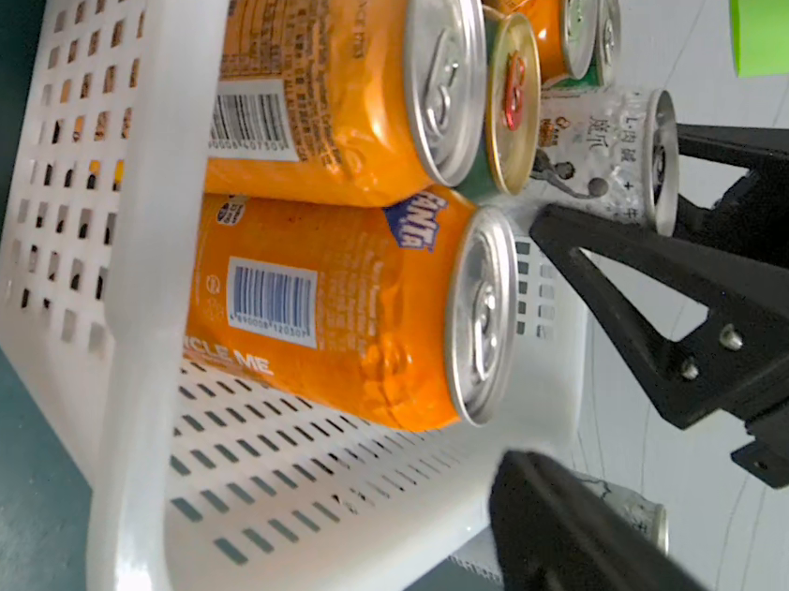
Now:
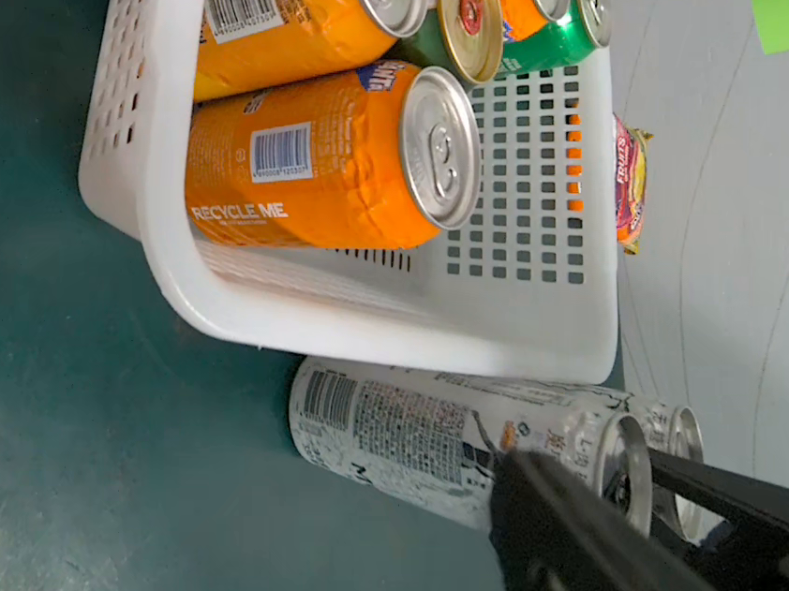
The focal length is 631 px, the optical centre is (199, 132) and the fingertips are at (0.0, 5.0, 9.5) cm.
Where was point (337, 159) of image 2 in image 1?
[355, 338]
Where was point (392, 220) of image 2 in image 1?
[417, 416]
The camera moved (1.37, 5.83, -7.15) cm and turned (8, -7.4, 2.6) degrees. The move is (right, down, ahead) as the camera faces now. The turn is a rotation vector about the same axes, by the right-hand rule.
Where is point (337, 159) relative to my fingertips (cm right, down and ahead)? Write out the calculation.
Match in image 1: (355, 338)
Lens distortion: small
With the camera's turn undone = (355, 338) rotated by (-8, 7.4, -2.6) degrees = (470, 443)
Disparity in y = 443 − 159 = 284 px
Pixels from centre = 443 − 132 = 311 px
Depth = (focal length × move down − pixels from centre × move ahead) / disparity = (631 × 5.83 − 311 × (-7.15)) / 284 = (3678.73 − (-2223.65)) / 284 = 5902.38 / 284 = 20.8 cm
Right of the camera = (x − centre x) × depth / focal length = (337 − 199) × 20.8 / 631 = 4.5 cm
Down from the camera = (y − centre y) × depth / focal length = (159 − 132) × 20.8 / 631 = 0.9 cm
Offset = (right, down, depth) − fingertips = (4.5, 0.9, 20.8) − (0.0, 5.0, 9.5) = (4.5, -4.1, 11.3) cm
Between the fingers? no
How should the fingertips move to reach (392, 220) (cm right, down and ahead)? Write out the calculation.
Match in image 1: (417, 416)
Lens distortion: small
With the camera's turn undone = (417, 416) rotated by (-8, 7.4, -2.6) degrees = (552, 538)
Disparity in y = 538 − 220 = 318 px
Pixels from centre = 538 − 132 = 406 px
Depth = (focal length × move down − pixels from centre × move ahead) / disparity = (631 × 5.83 − 406 × (-7.15)) / 318 = (3678.73 − (-2902.9)) / 318 = 6581.63 / 318 = 20.7 cm
Right of the camera ≈ 6.3 cm
Down from the camera ≈ 2.7 cm
Offset = (right, down, depth) − fingertips = (6.3, 2.7, 20.7) − (0.0, 5.0, 9.5) = (6.3, -2.3, 11.2) cm
Between the fingers? no
